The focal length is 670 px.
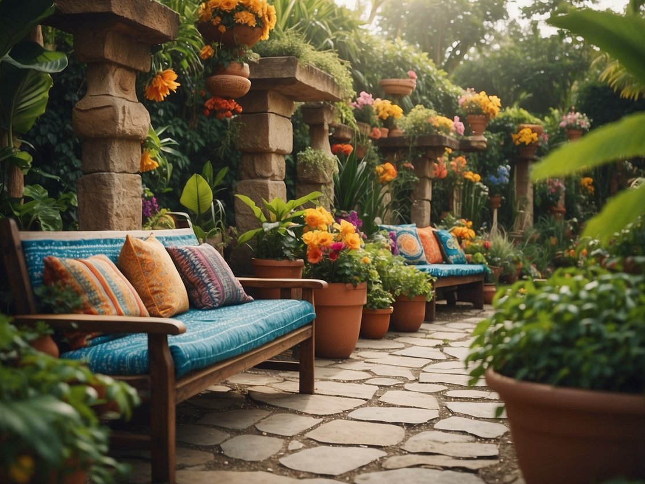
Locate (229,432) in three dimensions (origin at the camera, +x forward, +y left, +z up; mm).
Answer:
(2905, 402, -824)

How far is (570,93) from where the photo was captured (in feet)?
52.8

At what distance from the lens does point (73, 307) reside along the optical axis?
2389 millimetres

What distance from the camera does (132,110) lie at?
362 centimetres

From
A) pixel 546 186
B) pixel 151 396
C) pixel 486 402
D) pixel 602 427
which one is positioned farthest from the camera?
pixel 546 186

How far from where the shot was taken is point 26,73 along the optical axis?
3.09 metres

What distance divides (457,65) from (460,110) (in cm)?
1114

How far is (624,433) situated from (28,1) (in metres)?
2.84

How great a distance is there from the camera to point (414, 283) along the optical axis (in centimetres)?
537

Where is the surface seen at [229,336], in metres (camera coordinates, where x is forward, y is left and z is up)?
(2.63, 0.36, -0.37)

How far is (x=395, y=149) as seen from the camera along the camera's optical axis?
778cm

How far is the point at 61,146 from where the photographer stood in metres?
4.53

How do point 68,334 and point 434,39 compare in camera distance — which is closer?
point 68,334

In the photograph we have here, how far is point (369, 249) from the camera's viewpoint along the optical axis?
5198 mm

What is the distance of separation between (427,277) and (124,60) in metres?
3.25

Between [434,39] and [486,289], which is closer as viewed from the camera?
[486,289]

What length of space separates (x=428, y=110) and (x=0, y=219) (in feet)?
18.2

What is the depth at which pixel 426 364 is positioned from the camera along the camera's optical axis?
14.2 ft

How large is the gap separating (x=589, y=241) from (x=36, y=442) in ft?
6.28

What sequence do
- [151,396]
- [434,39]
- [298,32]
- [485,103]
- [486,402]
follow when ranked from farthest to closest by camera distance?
[434,39] → [485,103] → [298,32] → [486,402] → [151,396]

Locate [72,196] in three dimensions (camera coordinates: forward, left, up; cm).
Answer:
(405, 150, 27)

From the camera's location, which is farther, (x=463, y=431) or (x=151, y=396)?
(x=463, y=431)

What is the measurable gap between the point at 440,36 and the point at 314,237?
50.5 ft
